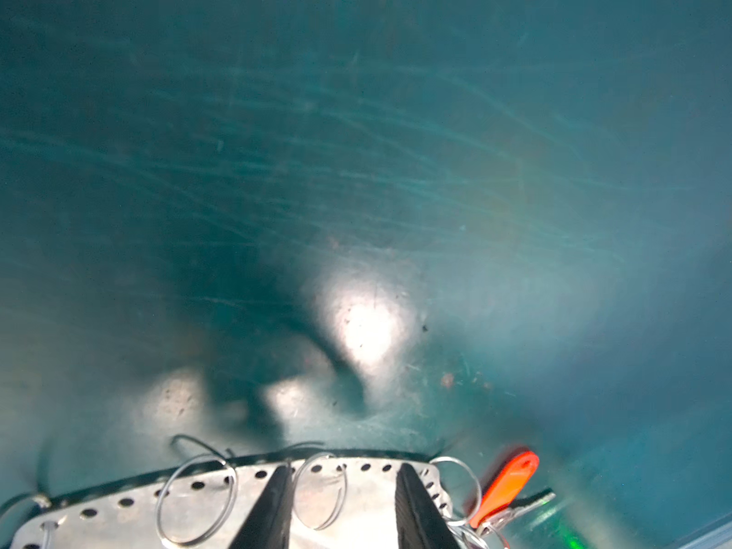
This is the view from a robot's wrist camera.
How far is it from point (165, 164) over to the plate at (114, 523)?
approx. 10.0 cm
So how far is point (418, 495) from point (272, 226)?
approx. 7.2 cm
Guess how far point (418, 495) is from the lens.
approx. 7.4 cm
